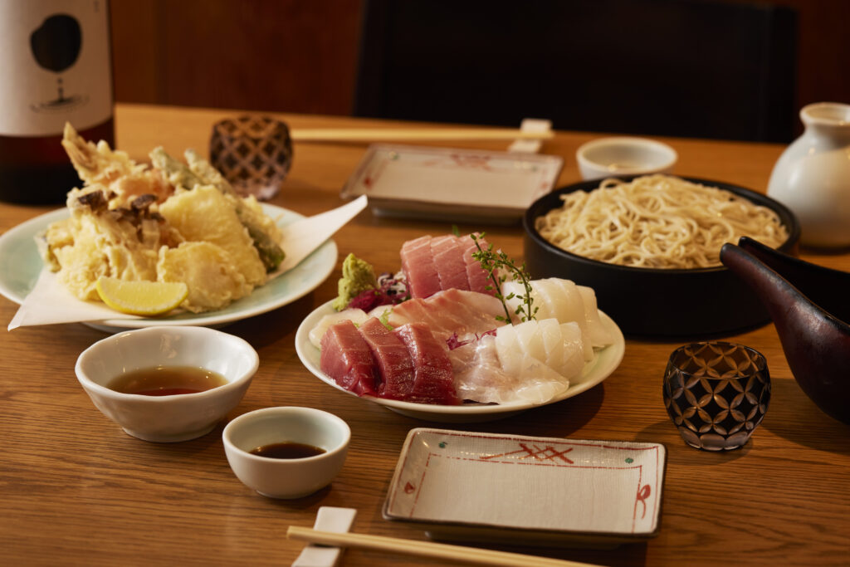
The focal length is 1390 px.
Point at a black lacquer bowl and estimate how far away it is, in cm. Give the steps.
Pixel: (658, 286)
Edge pixels: (525, 256), (759, 302)
Apparent size = sqrt((759 - 525)^2 + (302 - 256)^2) = 238 px
Actual size: about 16.6 cm
Depth = focal length * actual size / apparent size = 1390 * 16.6 / 238 = 96.9 cm
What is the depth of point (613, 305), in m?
0.967
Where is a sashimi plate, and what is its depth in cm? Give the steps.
Pixel: (468, 411)
Edge pixels: (303, 362), (606, 378)
Apparent size = sqrt((606 - 303)^2 + (378 - 362)^2) = 303 px
Actual size: about 18.9 cm
Depth = focal length * actual size / apparent size = 1390 * 18.9 / 303 = 86.7 cm
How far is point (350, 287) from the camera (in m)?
0.942
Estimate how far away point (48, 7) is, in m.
1.102
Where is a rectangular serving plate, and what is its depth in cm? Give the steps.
Pixel: (526, 489)
Edge pixels: (391, 484), (659, 494)
Apparent size = sqrt((659 - 391)^2 + (494 - 484)^2) = 268 px
Actual size: about 15.2 cm
Depth = focal length * actual size / apparent size = 1390 * 15.2 / 268 = 78.8 cm
